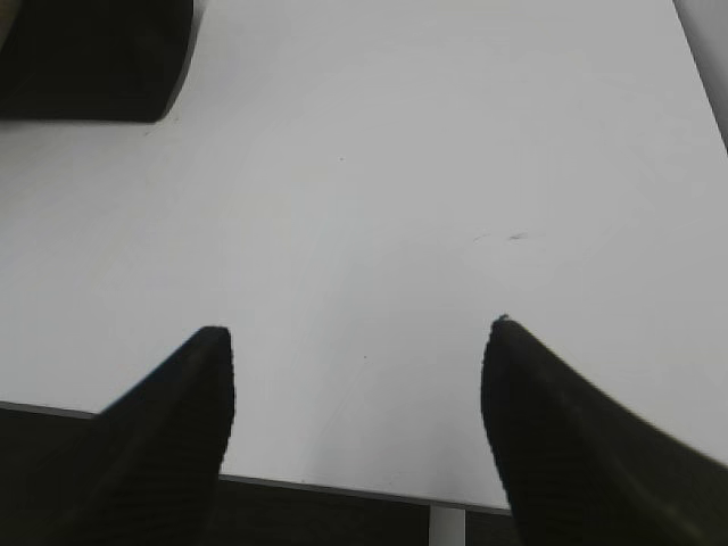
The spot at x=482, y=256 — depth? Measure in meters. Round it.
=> 0.37m
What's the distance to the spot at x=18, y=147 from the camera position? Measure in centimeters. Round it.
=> 41cm
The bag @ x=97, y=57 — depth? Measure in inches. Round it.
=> 16in
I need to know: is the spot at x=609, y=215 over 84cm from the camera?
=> No
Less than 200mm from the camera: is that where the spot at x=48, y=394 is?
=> No
